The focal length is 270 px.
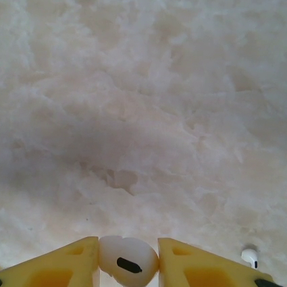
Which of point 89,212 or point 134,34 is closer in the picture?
point 89,212

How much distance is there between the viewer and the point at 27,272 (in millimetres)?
66

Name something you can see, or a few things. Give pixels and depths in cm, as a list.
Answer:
- pinched earbud (126, 259): 8.3 cm

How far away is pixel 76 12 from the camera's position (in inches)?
15.23

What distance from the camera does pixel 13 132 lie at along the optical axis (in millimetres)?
348

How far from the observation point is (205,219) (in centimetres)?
31.1

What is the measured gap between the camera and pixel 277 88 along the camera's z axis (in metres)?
0.344

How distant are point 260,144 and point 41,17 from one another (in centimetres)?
35.3

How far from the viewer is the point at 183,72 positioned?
1.167 feet

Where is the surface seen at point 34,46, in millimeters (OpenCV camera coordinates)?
(-157, -141, 377)

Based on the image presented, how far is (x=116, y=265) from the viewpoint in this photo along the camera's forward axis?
8.5cm

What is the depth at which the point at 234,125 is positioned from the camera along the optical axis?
33.6 centimetres

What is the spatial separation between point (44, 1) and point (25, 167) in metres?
0.252

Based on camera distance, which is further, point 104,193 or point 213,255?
point 104,193

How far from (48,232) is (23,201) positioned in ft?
0.167

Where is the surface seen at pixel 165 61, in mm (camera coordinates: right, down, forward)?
(29, -109, 361)

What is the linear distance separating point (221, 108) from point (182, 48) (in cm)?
9.8

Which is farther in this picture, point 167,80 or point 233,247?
point 167,80
